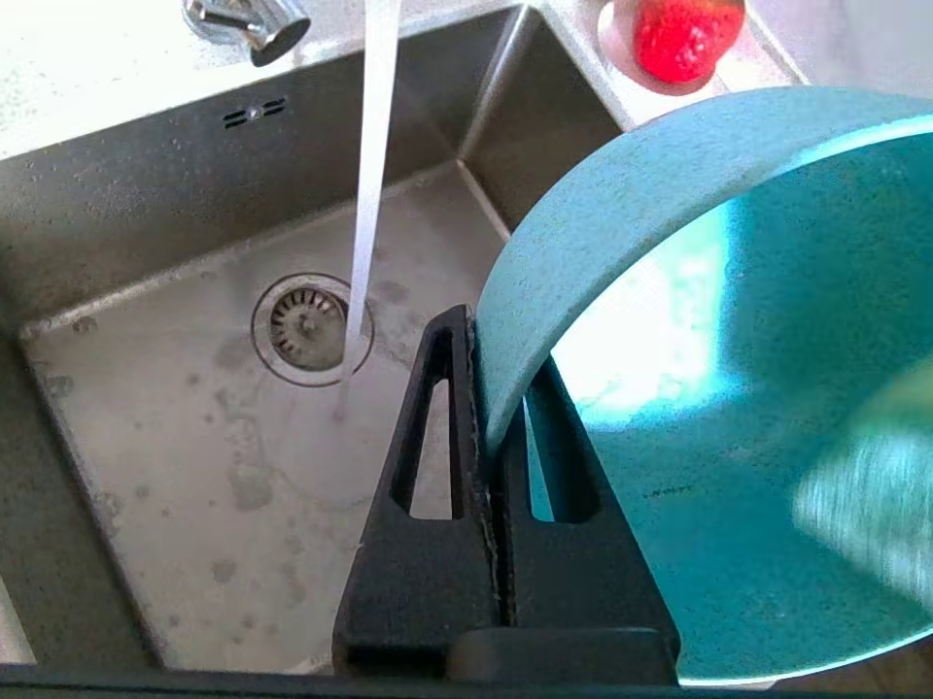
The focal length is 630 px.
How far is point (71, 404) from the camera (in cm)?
54.7
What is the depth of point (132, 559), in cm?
51.5
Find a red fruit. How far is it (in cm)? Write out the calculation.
Pixel: (684, 34)
Edge pixels: (632, 43), (735, 43)
Span in the image = 735 - 632 = 103 px
Real span: about 7.7 cm
Depth = focal length * real span / span in the image = 630 * 7.7 / 103 = 47.1 cm
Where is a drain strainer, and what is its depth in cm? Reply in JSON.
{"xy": [308, 331], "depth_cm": 61.2}
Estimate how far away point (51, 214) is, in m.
0.457
